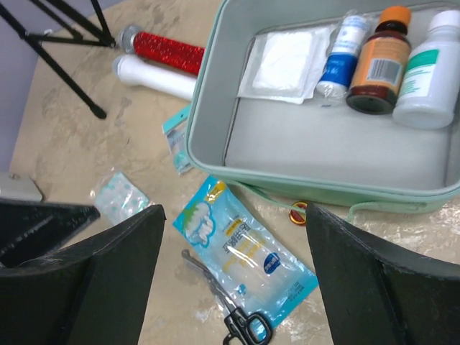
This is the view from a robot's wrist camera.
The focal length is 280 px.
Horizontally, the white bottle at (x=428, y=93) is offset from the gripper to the right.
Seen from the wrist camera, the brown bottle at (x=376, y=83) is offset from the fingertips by 5.1 inches to the right.
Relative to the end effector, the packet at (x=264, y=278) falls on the right.
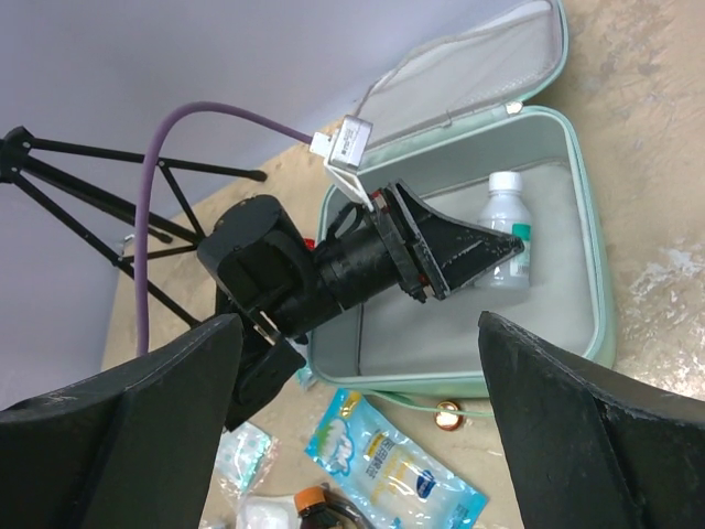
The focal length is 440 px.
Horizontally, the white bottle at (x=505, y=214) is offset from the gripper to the right.
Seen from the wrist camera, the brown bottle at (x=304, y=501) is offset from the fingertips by 2.1 inches to the left.
